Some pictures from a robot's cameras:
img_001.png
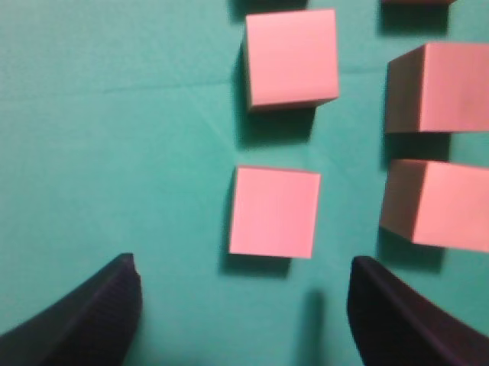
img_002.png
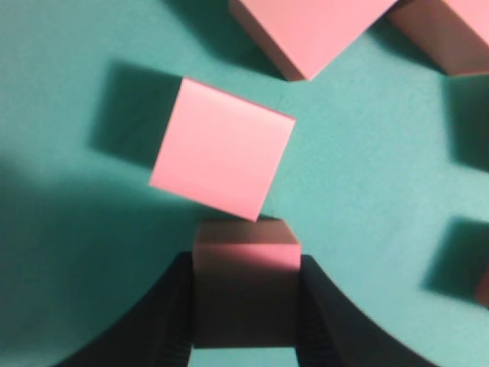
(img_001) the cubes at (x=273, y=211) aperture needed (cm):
3
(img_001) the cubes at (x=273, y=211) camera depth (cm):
14
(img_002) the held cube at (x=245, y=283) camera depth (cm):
10
